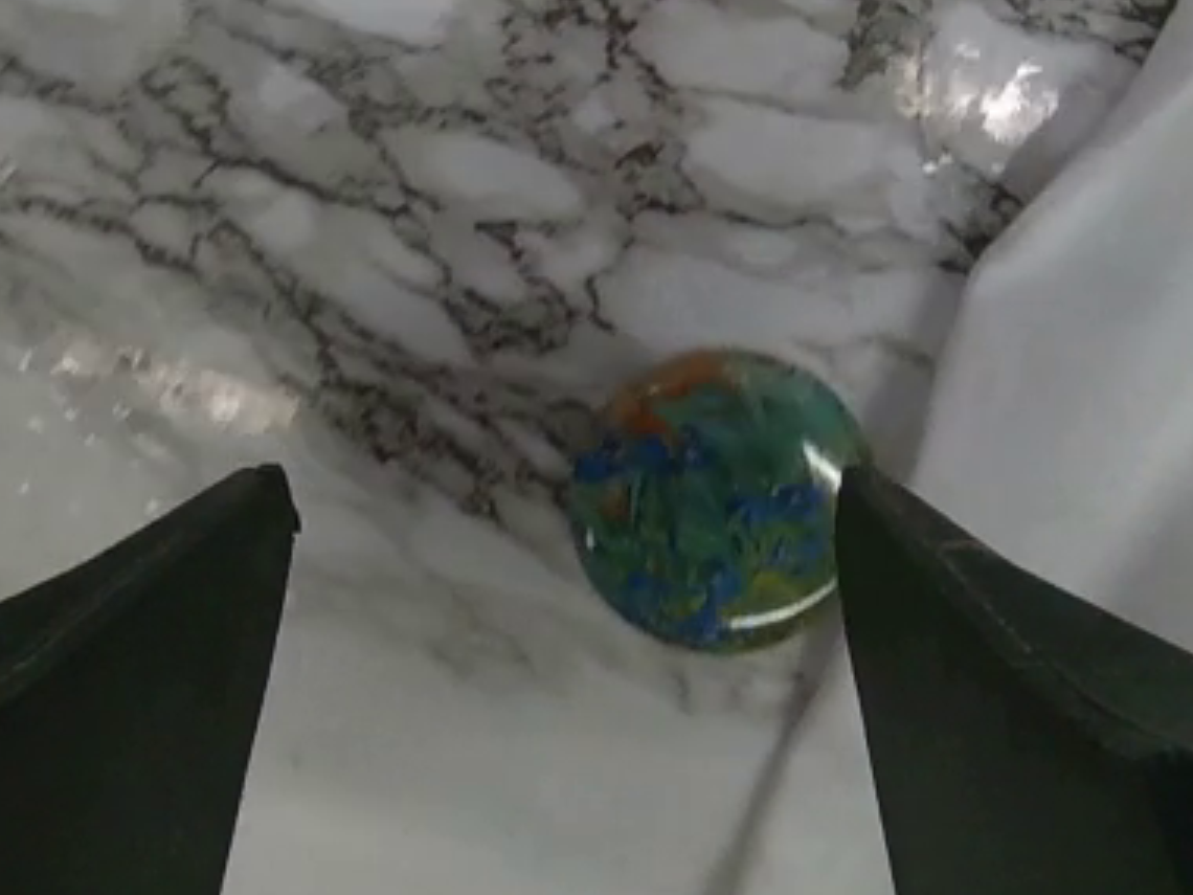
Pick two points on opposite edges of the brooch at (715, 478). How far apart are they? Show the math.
True size: about 4.2 cm
Endpoints: (676, 646), (745, 352)
Apparent size = sqrt((745 - 676)^2 + (646 - 352)^2) = 302 px
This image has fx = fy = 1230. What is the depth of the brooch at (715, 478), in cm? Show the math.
Distance from the camera = focal length * true size / apparent size = 1230 * 4.2 / 302 = 17.1 cm
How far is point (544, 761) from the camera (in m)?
0.188
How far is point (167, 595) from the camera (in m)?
0.110
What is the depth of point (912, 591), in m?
0.115
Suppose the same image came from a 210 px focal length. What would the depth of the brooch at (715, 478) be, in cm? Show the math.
Distance from the camera = focal length * true size / apparent size = 210 * 4.2 / 302 = 2.9 cm
